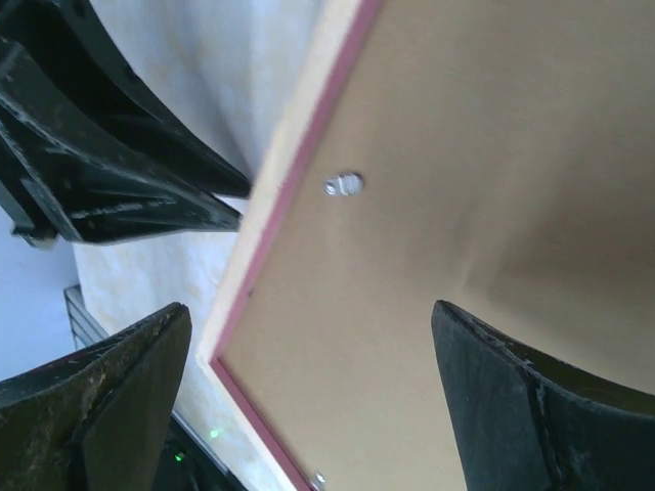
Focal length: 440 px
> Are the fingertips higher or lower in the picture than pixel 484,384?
higher
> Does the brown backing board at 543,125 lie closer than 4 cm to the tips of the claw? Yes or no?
no
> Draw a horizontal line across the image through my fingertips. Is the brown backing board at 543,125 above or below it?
above
